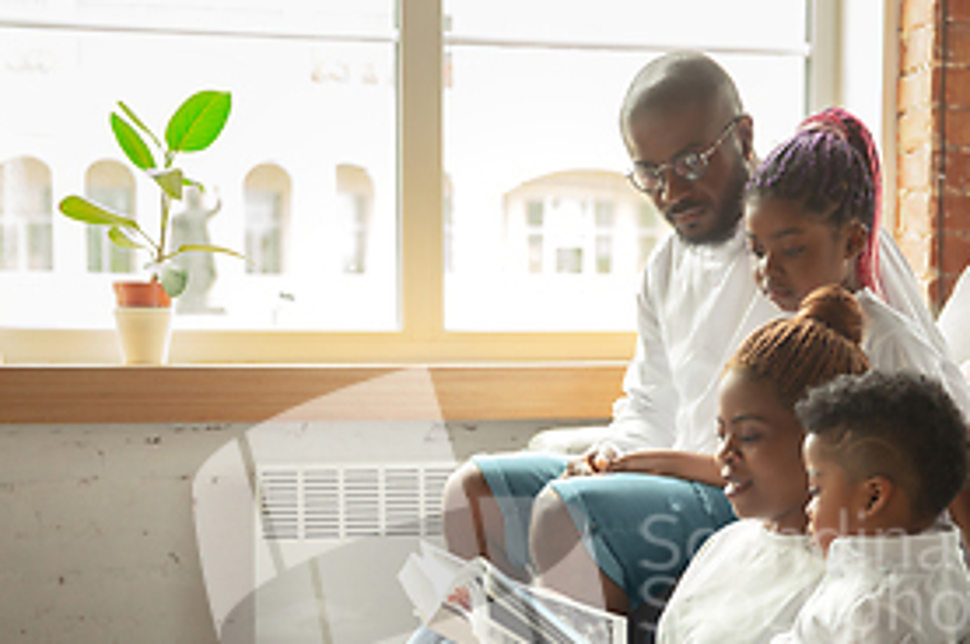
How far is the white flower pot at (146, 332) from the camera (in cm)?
319.1
